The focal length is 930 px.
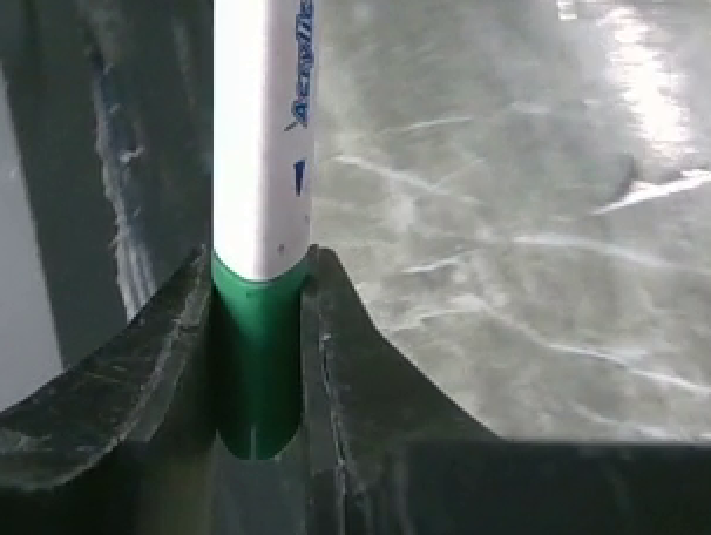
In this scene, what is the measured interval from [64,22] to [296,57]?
282mm

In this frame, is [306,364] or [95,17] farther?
[95,17]

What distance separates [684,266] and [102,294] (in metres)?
0.215

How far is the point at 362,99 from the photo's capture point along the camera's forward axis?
0.288 m

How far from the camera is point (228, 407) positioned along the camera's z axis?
126 millimetres

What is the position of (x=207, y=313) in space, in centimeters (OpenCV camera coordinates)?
(-1.9, 0.6, 11.5)

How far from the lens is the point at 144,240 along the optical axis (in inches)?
13.49

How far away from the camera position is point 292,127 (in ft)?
0.368

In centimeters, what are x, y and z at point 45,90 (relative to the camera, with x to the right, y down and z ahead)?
(-12.8, -7.3, 36.7)

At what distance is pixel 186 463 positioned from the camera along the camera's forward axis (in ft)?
0.314

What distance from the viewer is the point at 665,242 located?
0.242 m

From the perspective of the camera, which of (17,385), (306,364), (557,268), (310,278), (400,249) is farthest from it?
(17,385)

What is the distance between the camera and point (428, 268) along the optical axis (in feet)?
0.920

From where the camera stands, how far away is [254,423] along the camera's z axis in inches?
4.98

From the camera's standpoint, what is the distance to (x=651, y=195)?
0.242 meters

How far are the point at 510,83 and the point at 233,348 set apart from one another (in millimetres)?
162

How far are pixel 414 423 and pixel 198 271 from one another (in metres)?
0.056

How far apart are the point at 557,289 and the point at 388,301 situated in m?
0.055

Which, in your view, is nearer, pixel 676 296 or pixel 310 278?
pixel 310 278

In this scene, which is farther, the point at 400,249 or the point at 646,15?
the point at 400,249

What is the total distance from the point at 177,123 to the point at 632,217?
166 millimetres

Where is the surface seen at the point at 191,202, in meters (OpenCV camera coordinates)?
(-0.059, -0.023, 0.330)

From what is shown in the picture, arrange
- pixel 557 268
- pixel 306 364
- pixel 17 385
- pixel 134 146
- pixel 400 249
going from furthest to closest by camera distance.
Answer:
pixel 17 385 → pixel 134 146 → pixel 400 249 → pixel 557 268 → pixel 306 364
